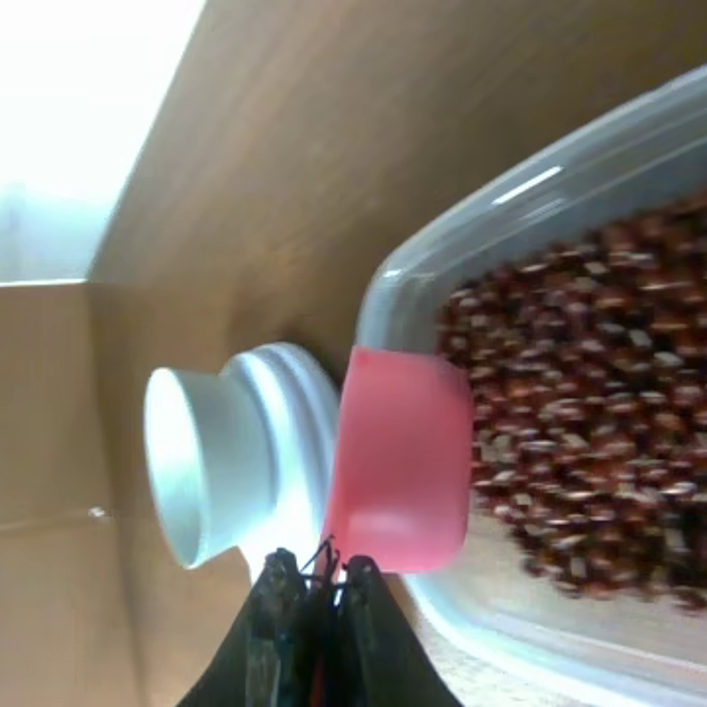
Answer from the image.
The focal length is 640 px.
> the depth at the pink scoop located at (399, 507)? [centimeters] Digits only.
10.8
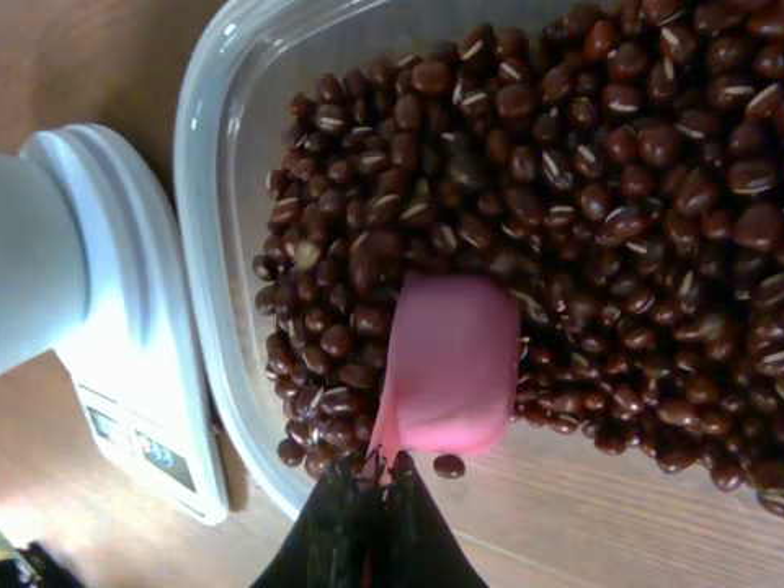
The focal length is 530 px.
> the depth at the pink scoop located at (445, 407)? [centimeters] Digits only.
10.0
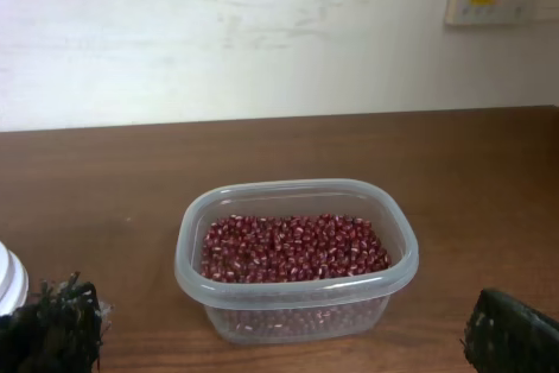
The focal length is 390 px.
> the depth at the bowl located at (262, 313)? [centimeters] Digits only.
24.2
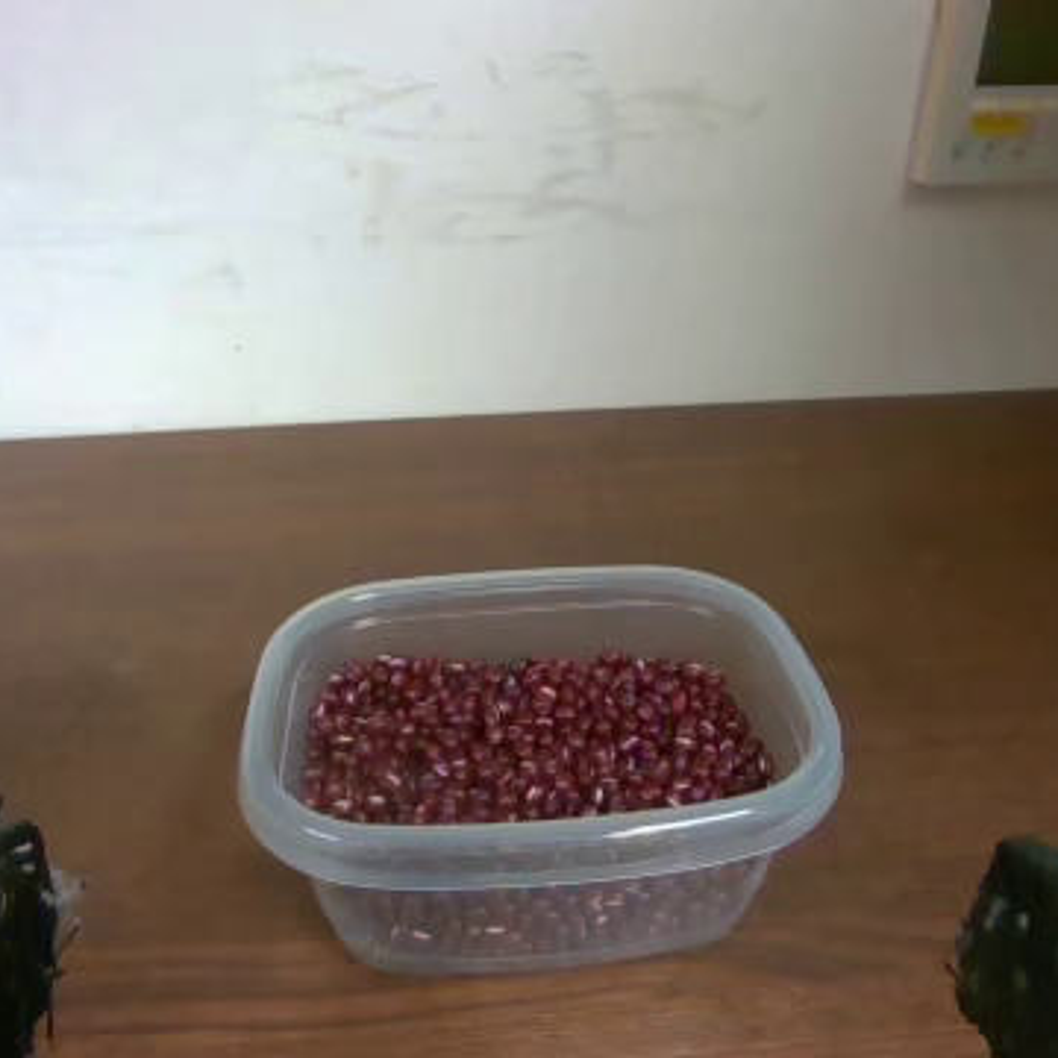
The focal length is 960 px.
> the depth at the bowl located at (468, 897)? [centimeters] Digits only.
24.2
